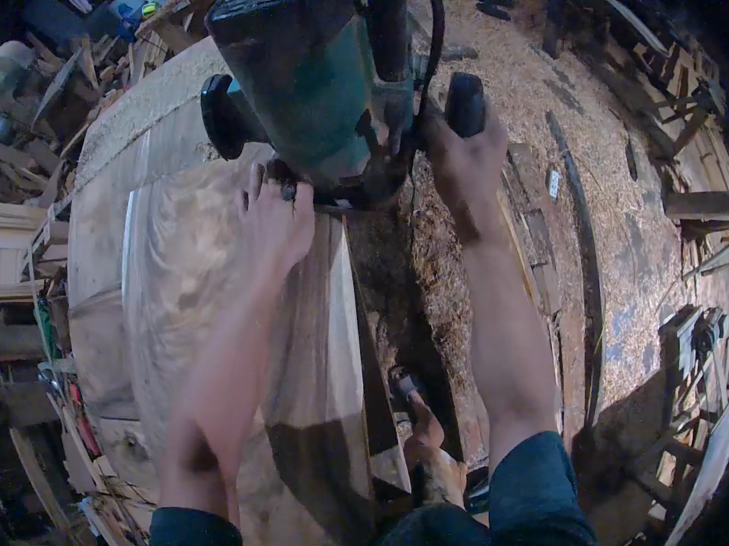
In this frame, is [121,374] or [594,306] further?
[594,306]

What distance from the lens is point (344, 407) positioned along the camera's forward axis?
0.31 meters

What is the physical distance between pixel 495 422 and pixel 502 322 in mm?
113

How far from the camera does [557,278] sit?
1.08 meters

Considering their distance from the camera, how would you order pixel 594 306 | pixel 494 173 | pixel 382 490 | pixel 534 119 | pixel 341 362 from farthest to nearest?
pixel 534 119 → pixel 594 306 → pixel 382 490 → pixel 341 362 → pixel 494 173

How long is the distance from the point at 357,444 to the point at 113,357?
0.51 meters

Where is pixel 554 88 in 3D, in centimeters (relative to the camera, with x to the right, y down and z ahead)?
(125.7, -119.5, 120.8)

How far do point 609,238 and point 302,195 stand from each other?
5.609 ft

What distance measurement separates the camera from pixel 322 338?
32.1 centimetres

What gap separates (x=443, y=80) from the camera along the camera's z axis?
1.28 meters

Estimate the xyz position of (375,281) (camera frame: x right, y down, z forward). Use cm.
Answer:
(4.4, 3.4, 116.3)

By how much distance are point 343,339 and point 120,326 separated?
0.43m

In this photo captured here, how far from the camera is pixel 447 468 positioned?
55.6cm

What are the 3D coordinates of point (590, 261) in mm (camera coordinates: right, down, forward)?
(1164, -65, 1100)

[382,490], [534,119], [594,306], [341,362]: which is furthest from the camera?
[534,119]

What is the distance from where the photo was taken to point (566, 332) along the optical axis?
104.7cm

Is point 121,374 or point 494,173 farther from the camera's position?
point 121,374

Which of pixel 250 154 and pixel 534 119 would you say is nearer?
pixel 250 154

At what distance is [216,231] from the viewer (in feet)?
1.13

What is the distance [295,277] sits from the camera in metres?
0.34

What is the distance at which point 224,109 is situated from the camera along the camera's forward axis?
8.56 inches

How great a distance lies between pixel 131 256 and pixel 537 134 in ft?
5.79

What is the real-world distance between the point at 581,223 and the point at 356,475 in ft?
5.00
